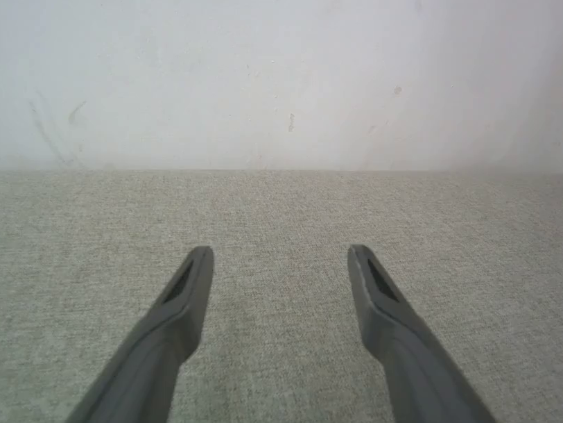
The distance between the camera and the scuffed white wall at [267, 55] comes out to 350mm.
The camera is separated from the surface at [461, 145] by 476mm.
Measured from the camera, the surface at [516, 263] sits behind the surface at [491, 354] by 60mm.
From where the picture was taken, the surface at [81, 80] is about 331mm away.
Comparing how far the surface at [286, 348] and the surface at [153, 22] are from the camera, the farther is the surface at [153, 22].
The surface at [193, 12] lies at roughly 314mm from the camera.
